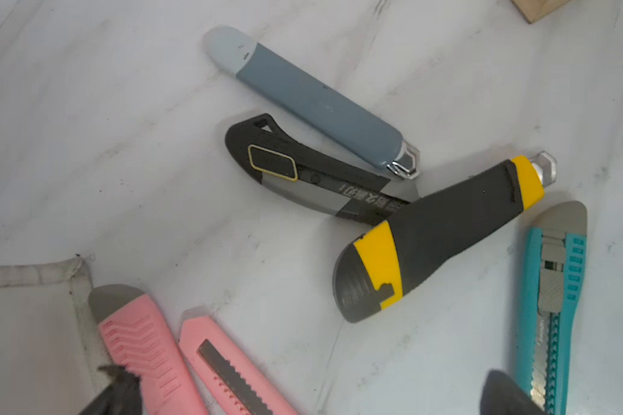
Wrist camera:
Can u tell how long the black-and-yellow knife at (x=432, y=229) is
In m, please.
0.161
How much distance separates the camera from the black-and-yellow knife at (x=432, y=229)? In m, please.
0.237
